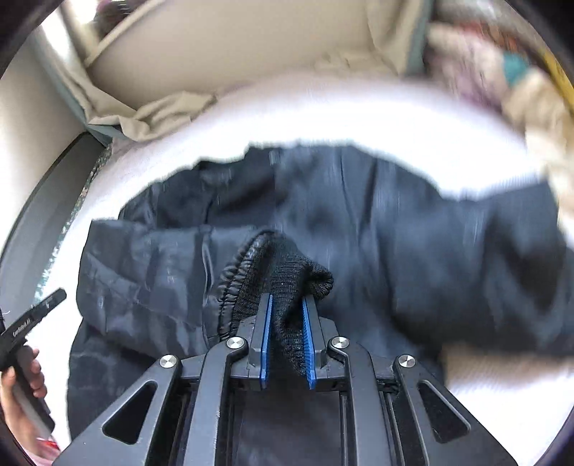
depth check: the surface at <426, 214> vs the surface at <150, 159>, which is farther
The surface at <150, 159>
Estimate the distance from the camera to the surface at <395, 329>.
133 millimeters
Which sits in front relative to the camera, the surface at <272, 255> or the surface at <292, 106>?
The surface at <272, 255>
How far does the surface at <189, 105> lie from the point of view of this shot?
574 millimeters
